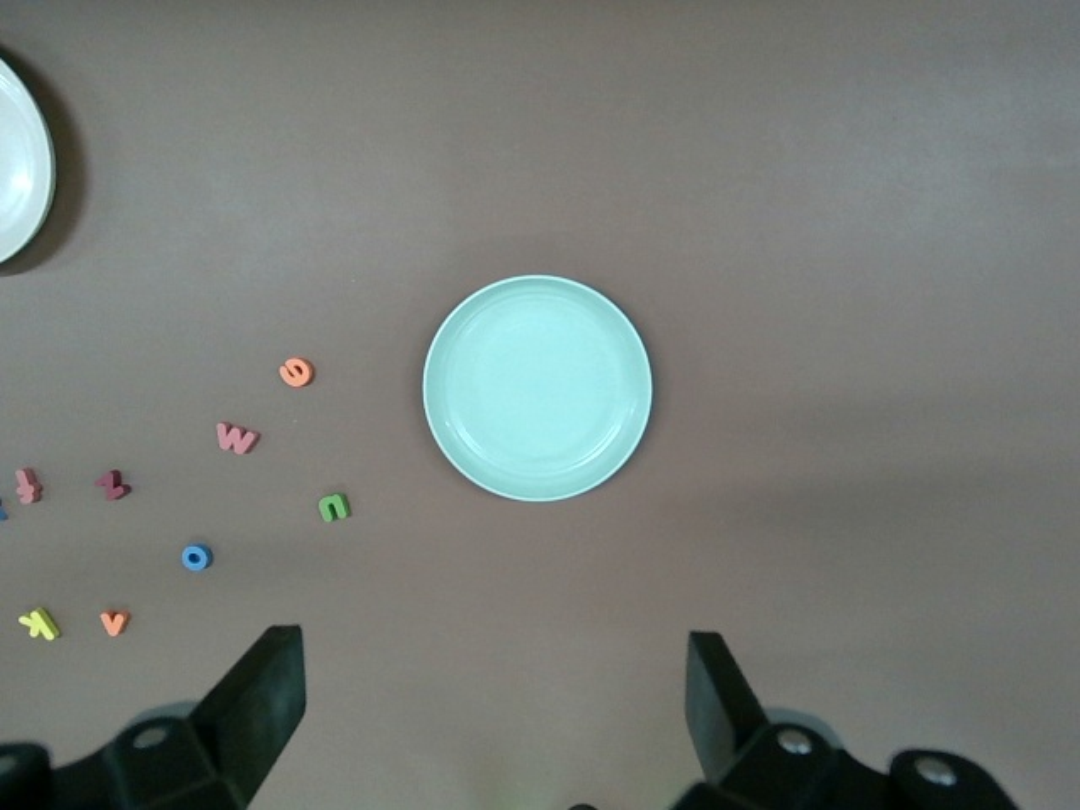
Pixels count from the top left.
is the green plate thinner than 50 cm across Yes.
